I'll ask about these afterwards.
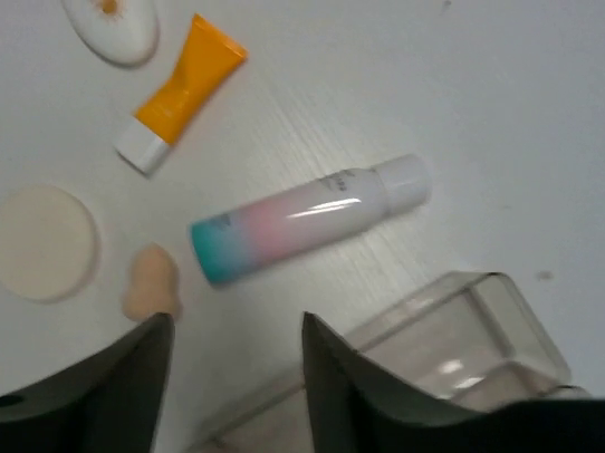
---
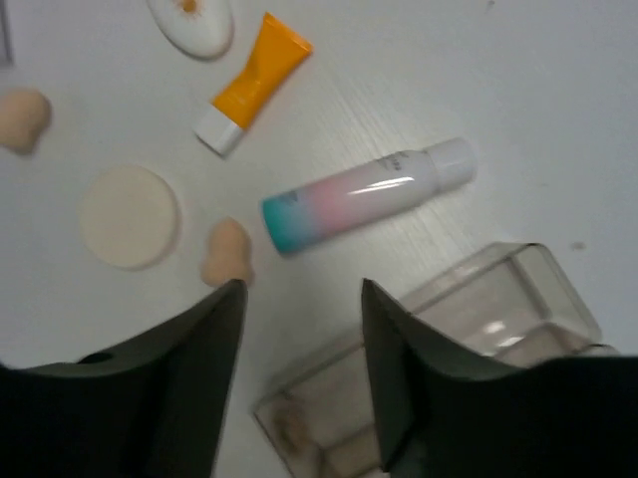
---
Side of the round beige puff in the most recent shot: left.
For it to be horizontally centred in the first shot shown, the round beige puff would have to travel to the right.
